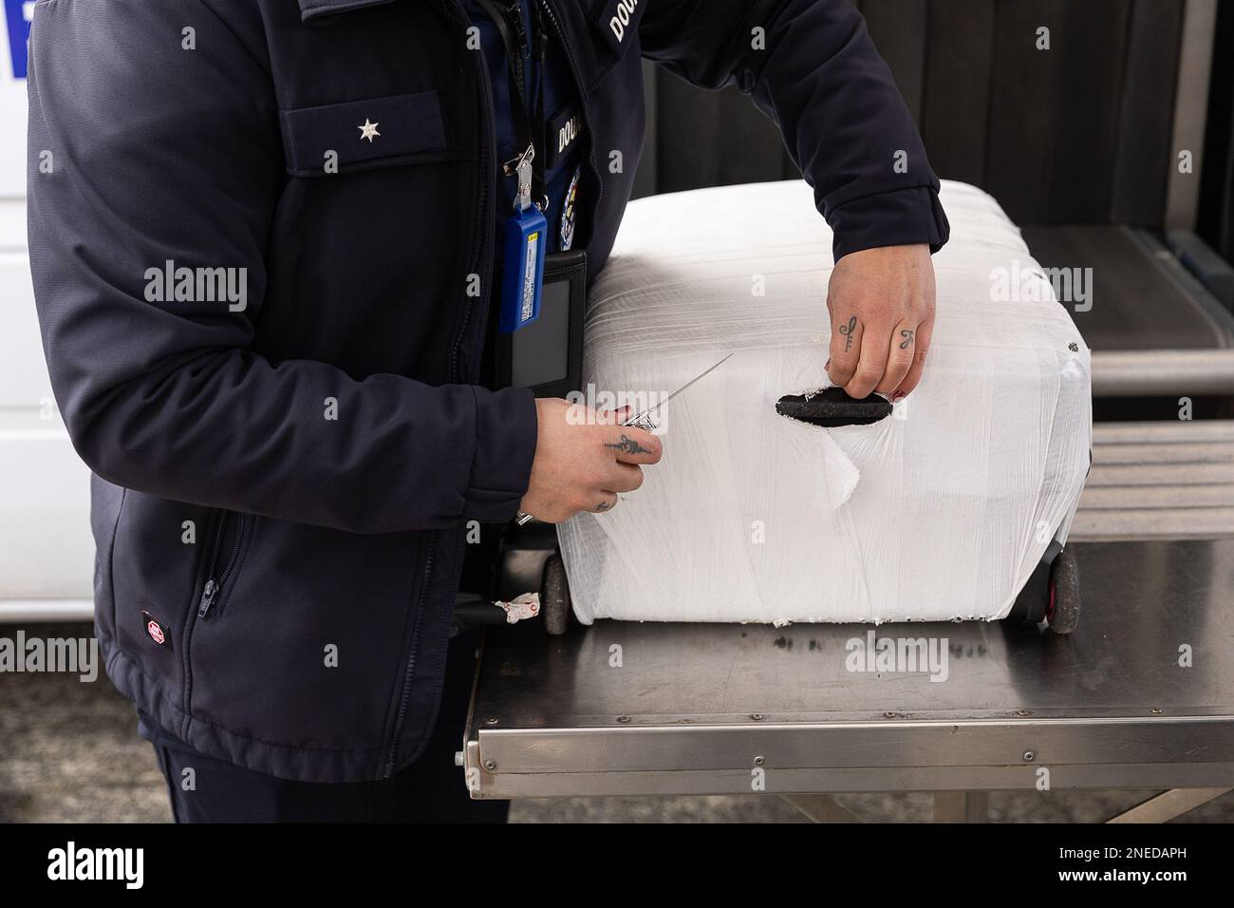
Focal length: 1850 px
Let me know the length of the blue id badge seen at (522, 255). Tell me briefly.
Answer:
Best guess, 0.15 m.
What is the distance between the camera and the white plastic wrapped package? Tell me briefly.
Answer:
Estimated at 1.65 m.
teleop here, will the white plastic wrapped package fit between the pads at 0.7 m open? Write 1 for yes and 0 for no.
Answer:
1
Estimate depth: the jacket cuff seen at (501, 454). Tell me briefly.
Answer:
Approximately 1.45 m.
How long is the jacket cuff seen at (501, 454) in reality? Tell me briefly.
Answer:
0.11 m.
